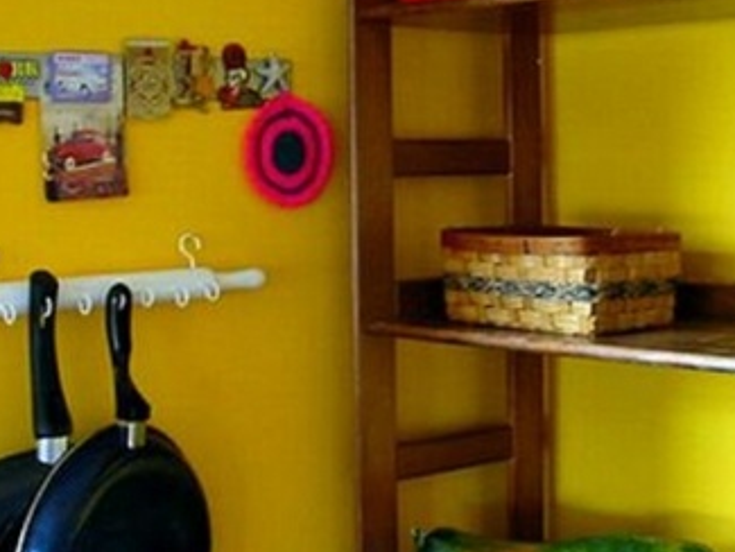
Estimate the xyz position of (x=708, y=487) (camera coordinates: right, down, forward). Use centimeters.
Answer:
(46, 29, 206)

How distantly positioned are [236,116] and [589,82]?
21.3 inches

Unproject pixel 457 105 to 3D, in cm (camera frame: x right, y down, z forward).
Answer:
(13, -25, 222)

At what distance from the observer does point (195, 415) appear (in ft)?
6.40

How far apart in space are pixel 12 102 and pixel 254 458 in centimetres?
57

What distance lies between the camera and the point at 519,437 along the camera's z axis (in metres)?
2.26

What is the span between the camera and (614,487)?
7.21 feet

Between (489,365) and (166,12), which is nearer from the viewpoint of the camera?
(166,12)

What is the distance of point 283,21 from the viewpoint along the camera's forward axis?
2.01 meters

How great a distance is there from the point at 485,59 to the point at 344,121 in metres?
0.27

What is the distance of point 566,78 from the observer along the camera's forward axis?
87.7 inches

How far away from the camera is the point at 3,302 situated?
5.62ft

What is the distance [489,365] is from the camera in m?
2.27

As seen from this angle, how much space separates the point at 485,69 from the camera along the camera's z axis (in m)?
2.24

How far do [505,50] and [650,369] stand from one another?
512mm

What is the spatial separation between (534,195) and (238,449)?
0.60m

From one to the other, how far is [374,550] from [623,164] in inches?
25.3

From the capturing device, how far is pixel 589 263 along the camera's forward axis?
5.98 feet

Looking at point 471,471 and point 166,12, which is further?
point 471,471

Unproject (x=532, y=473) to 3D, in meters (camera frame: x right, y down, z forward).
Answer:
(0.25, 0.30, 2.28)
